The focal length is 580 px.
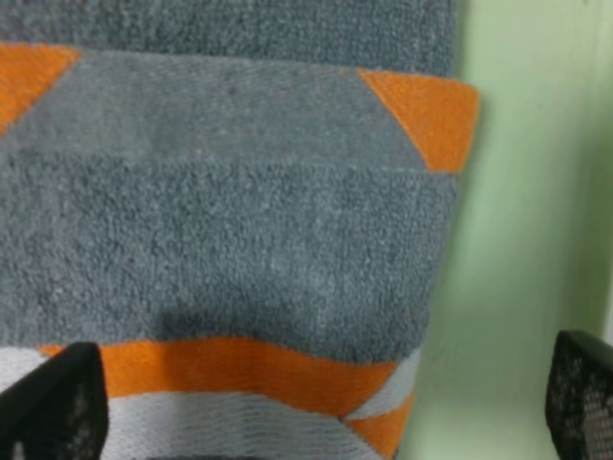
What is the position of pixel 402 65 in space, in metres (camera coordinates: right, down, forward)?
(0.027, -0.047, 0.166)

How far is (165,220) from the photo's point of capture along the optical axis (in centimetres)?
13.7

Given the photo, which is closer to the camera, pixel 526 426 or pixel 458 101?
pixel 458 101

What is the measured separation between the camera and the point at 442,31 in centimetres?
16.7

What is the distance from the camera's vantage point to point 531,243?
19.5 cm

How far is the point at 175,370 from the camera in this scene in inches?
5.80

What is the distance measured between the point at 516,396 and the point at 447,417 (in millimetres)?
27

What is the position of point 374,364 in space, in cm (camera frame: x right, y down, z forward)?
(1.7, 3.4, 15.0)

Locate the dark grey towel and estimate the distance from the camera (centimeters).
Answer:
(239, 231), 14.1 centimeters

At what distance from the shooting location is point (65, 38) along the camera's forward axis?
14.5cm

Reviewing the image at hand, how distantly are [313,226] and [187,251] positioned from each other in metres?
0.031

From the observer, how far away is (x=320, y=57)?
16.1cm

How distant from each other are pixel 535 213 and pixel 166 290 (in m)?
0.122

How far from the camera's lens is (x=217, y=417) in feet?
0.488

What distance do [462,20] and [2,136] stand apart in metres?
0.126

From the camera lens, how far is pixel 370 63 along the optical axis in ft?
0.541

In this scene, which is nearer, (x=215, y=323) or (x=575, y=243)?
(x=215, y=323)

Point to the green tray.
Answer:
[528, 191]

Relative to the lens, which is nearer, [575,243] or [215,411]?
[215,411]
